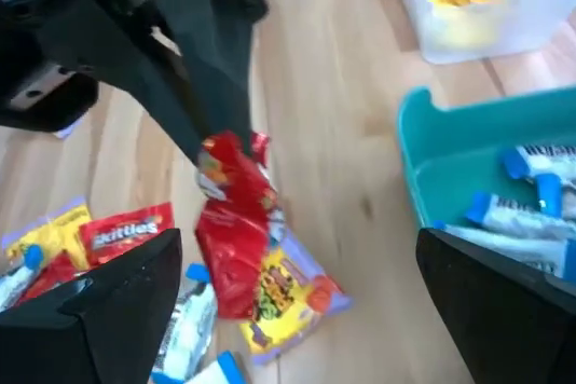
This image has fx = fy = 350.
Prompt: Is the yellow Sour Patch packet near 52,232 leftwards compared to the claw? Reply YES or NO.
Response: YES.

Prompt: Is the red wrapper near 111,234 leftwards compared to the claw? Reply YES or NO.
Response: YES.

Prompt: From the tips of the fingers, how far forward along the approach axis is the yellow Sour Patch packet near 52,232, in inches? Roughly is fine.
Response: 7

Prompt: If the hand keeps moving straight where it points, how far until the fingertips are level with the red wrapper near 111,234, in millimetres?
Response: 171

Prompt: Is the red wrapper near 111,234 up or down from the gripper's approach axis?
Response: down

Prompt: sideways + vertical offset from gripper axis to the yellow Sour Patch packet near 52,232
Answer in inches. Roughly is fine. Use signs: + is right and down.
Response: [-9, 4]

